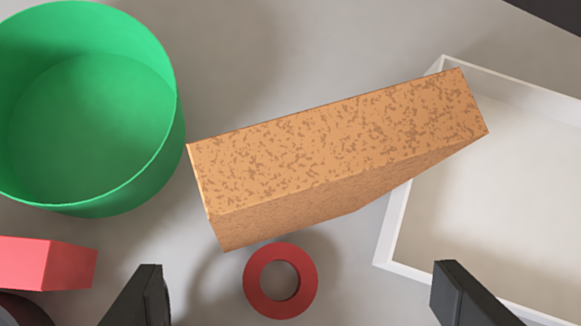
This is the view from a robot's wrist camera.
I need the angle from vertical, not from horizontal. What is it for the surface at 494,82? 0°
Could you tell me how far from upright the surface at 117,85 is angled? 90°
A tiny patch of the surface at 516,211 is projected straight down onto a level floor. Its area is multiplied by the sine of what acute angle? 90°
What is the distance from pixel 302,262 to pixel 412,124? 19.9 cm
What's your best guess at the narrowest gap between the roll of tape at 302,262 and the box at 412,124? 0.5 cm
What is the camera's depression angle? 74°
